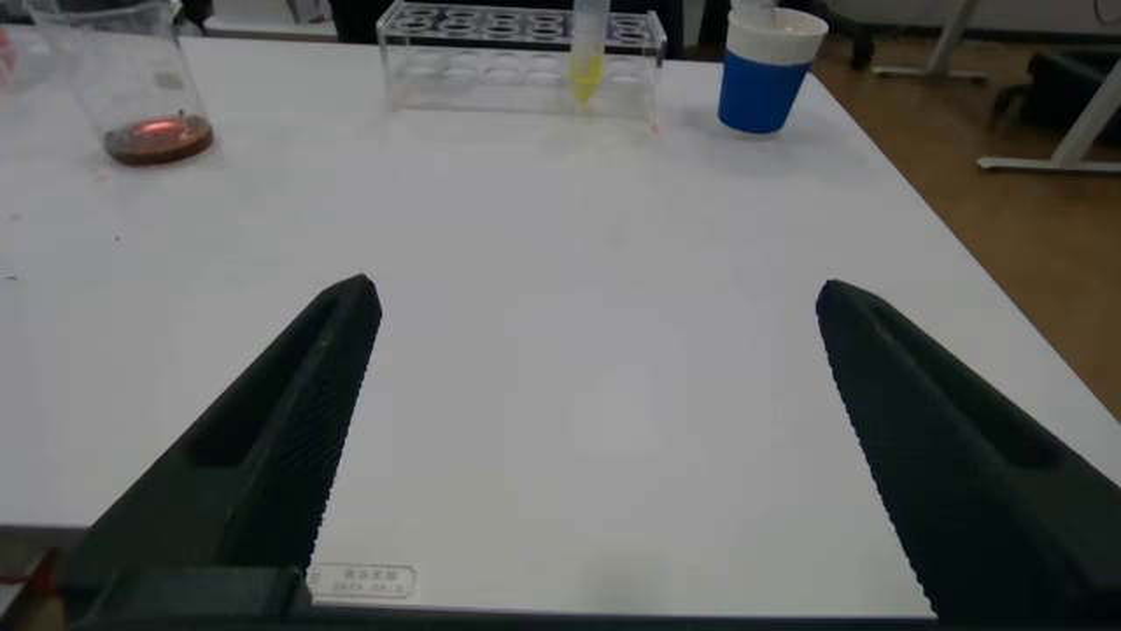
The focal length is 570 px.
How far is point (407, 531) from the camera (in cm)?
22.7
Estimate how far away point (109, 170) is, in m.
0.42
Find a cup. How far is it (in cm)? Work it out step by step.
Location: (773, 51)
Opposite edges: (723, 65), (805, 75)
Size in pixels = sqrt((805 - 723)^2 + (75 - 65)^2) = 83 px
Physical size ≈ 6.5 cm
Depth = focal length * physical size / size in pixels = 570 * 6.5 / 83 = 44.6 cm
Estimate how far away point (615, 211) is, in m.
0.40
